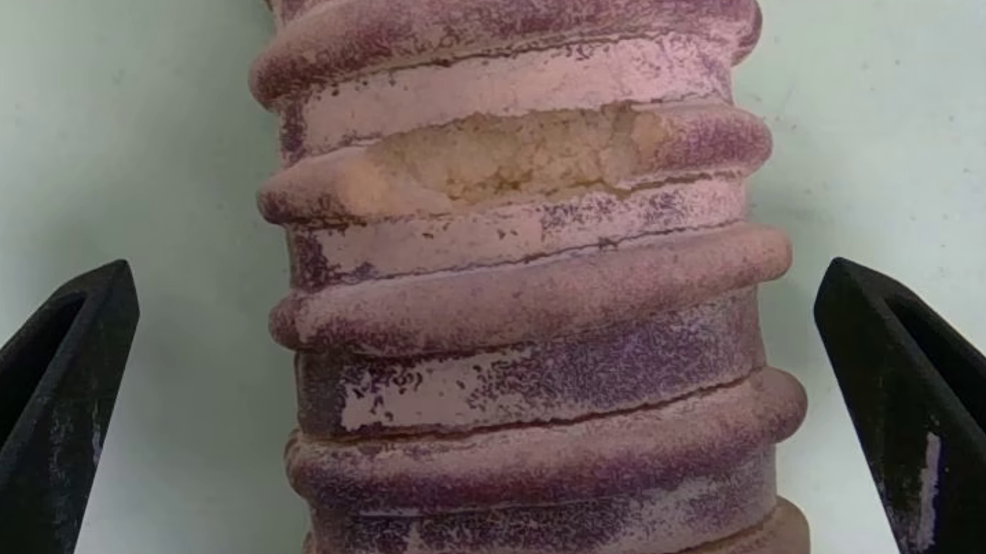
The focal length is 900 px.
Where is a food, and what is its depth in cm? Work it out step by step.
Location: (557, 553)
Opposite edges: (274, 334), (754, 292)
Size in the image = √((754 − 274)² + (334 − 292)²) = 482 px
Physical size ≈ 6.0 cm
Distance = focal length × physical size / size in the image = 900 × 6.0 / 482 = 11.2 cm
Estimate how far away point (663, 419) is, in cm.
10.1
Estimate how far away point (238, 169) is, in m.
0.145
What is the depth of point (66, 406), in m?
0.095
